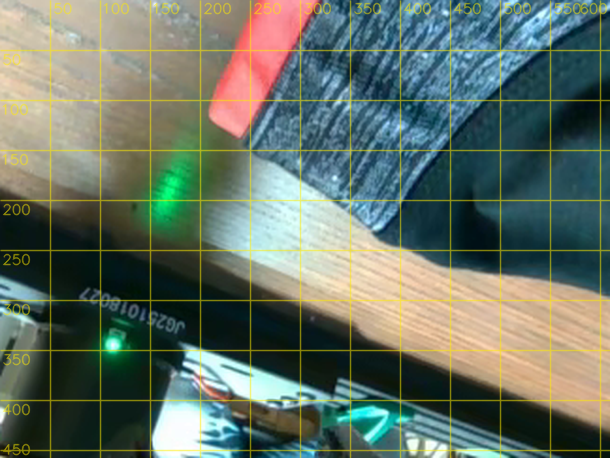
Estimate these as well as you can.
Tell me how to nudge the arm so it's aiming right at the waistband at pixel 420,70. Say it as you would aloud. Three centimetres right / five centimetres up.
